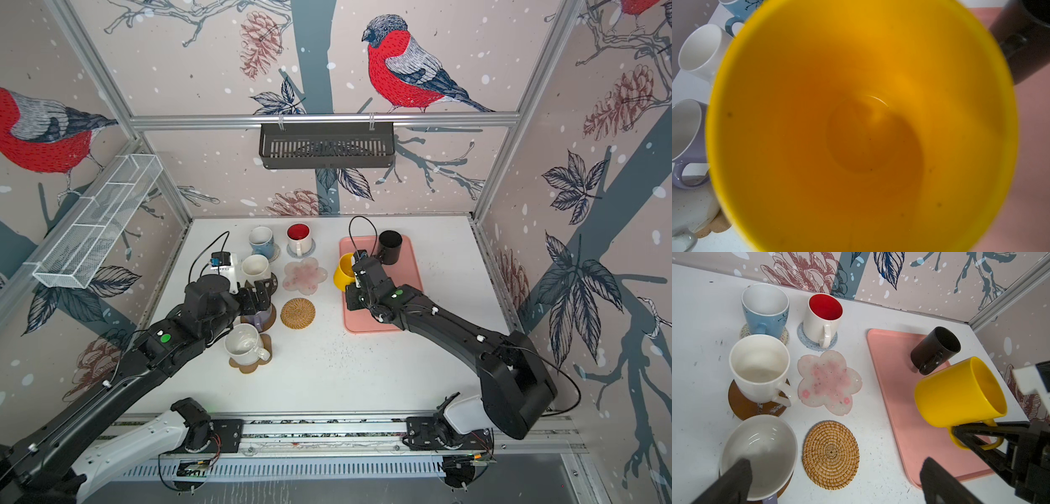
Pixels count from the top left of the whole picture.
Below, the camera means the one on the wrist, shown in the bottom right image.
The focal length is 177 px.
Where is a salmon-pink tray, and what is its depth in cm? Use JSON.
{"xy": [889, 379], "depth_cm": 45.8}
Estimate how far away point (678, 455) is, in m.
0.262
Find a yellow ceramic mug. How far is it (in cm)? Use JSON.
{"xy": [956, 390], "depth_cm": 24.1}
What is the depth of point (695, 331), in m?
0.369
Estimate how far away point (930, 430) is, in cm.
41.6
